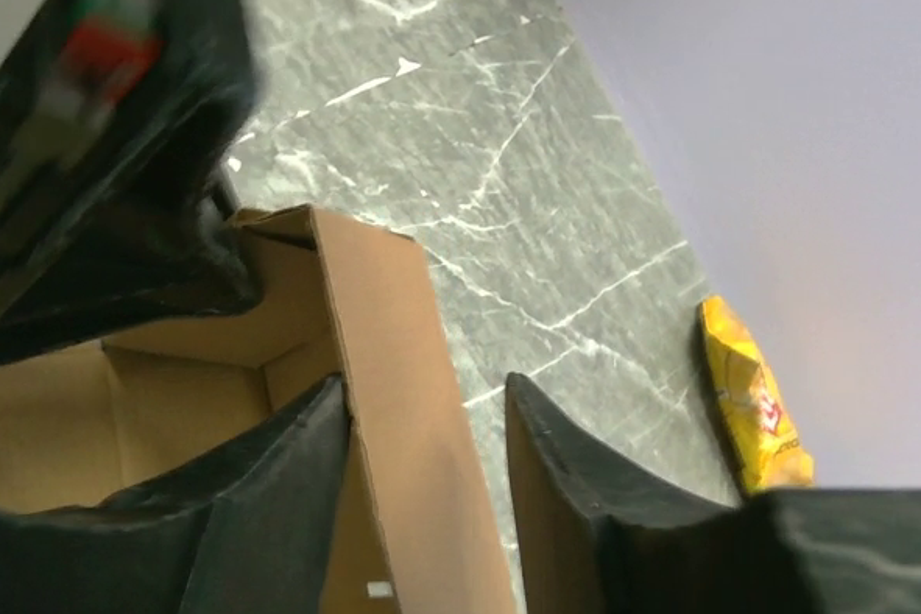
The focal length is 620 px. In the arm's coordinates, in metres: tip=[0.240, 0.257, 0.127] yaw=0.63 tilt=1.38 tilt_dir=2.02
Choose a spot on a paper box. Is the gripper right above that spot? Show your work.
Paper box: pixel (390, 346)
Where the gripper would land: (404, 394)
Offset right in the image ≈ -0.005 m
Offset up in the image ≈ 0.012 m
Image right, in the arm's axes = (cos(yaw), sin(yaw)) = (cos(0.63), sin(0.63)) = (0.808, 0.589)
Image up, in the arm's axes = (-sin(yaw), cos(yaw)) = (-0.589, 0.808)
Move = offset right · image right + offset up · image up = -0.005 · (0.808, 0.589) + 0.012 · (-0.589, 0.808) = (-0.011, 0.007) m
Target = tip + move = (0.240, 0.257) + (-0.011, 0.007) = (0.229, 0.264) m
Distance to move = √((-0.011)² + 0.007²) = 0.013 m
Lined up (within 0.02 m)? 0.013 < 0.02, so yes
